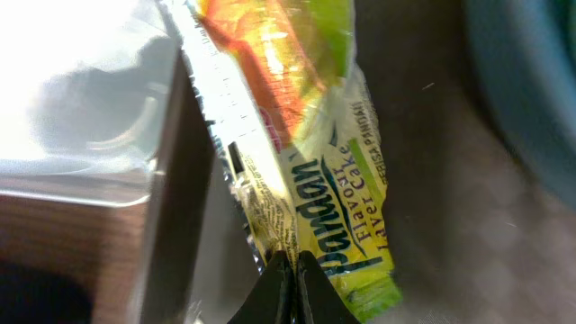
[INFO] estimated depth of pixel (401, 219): 10.9 cm
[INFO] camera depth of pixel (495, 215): 10.8 cm
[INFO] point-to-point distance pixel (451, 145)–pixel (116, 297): 13.9 cm
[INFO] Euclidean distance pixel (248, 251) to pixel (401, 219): 5.8 cm
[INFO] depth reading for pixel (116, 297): 10.9 cm
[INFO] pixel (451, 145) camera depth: 11.1 cm
